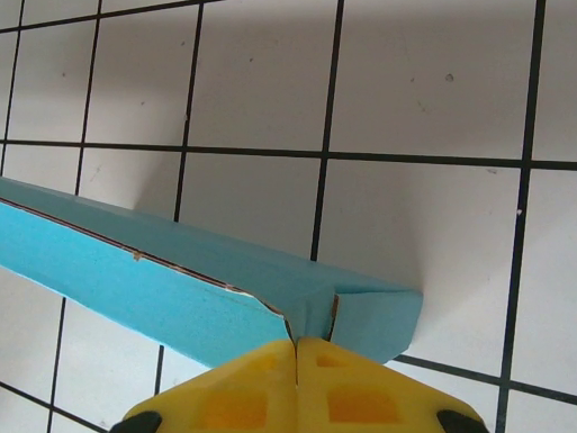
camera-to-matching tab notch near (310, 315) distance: 4 inches.
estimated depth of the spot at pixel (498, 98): 8 inches.
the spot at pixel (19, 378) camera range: 14 inches.
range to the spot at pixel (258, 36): 11 inches.
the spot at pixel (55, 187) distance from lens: 14 inches.
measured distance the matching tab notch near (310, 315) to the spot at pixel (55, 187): 12 inches.
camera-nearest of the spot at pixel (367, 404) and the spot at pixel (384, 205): The spot at pixel (367, 404).
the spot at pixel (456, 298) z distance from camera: 8 inches.
